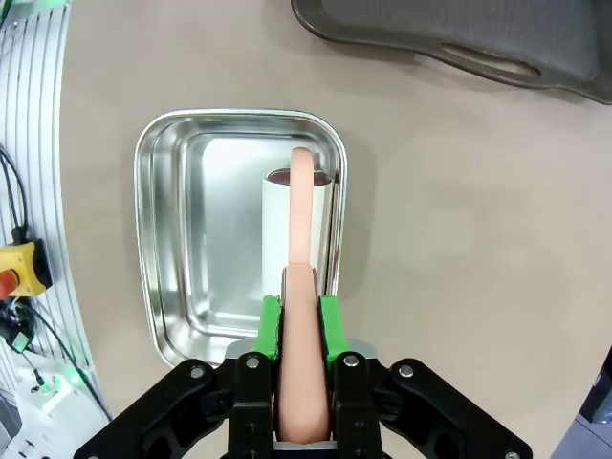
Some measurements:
Find the depth of the pan near [192, 220]. Report lengths in mm.
Answer: 253 millimeters
For the spot at pixel [226, 373] and the pink handle near [298, 220], which is farther from the camera?
Answer: The pink handle near [298, 220]
What's the depth to the spot at pixel [260, 300], in mm?
Answer: 272 millimeters
